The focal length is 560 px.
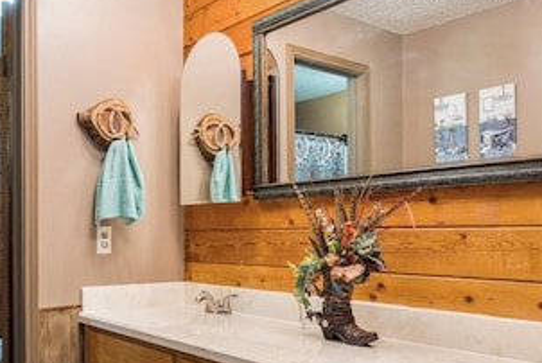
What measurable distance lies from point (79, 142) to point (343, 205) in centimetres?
113

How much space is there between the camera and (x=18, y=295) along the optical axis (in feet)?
6.90

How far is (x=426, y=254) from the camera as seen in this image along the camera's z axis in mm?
1784

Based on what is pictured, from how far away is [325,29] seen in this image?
2145mm

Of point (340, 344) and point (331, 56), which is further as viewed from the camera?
point (331, 56)

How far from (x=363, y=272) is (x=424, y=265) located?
0.73ft

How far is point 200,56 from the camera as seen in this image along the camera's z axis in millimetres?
2602

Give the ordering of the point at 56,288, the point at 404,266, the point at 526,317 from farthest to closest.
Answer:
the point at 56,288, the point at 404,266, the point at 526,317

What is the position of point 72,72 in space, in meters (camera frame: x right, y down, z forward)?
(-0.84, -0.45, 2.32)

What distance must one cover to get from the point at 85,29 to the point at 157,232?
36.9 inches

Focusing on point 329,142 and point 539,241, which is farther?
point 329,142

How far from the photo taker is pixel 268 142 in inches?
91.8

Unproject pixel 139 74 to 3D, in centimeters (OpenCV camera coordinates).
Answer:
(-61, -48, 255)

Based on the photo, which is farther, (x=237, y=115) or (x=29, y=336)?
(x=237, y=115)

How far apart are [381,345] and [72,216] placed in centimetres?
134

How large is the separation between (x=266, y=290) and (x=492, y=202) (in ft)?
3.09

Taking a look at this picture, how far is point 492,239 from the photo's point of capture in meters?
1.65

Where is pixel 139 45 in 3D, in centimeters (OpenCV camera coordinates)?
(-61, -61, 257)

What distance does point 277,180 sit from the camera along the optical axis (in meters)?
2.27

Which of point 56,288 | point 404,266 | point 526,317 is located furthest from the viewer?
point 56,288

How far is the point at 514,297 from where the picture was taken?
62.0 inches

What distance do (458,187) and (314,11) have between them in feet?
2.87

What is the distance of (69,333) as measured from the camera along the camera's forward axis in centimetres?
218
